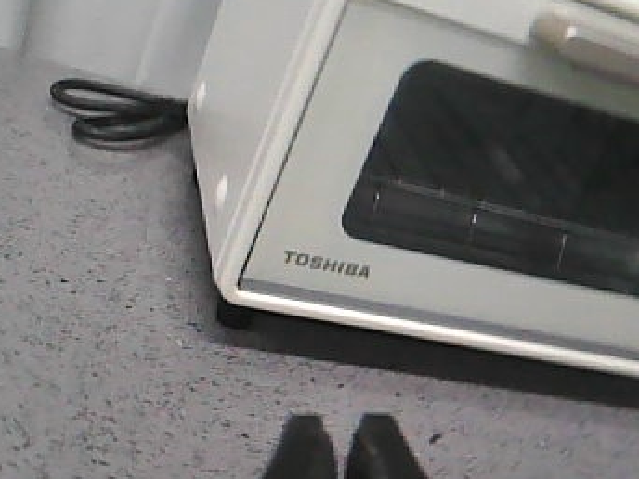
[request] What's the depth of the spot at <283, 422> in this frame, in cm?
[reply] The spot at <283, 422> lies at roughly 38.1 cm from the camera.
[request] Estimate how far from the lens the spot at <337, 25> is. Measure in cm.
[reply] The camera is separated from the spot at <337, 25> by 33.9 cm.
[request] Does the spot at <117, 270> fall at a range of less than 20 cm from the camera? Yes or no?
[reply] No.
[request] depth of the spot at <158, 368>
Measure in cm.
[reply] The spot at <158, 368> is at a depth of 38.4 cm.
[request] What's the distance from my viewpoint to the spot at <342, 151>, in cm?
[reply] The z-distance from the camera to the spot at <342, 151> is 36.9 cm.
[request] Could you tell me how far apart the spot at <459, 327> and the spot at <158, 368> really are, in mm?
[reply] Between the spot at <459, 327> and the spot at <158, 368>, the distance is 137 mm.
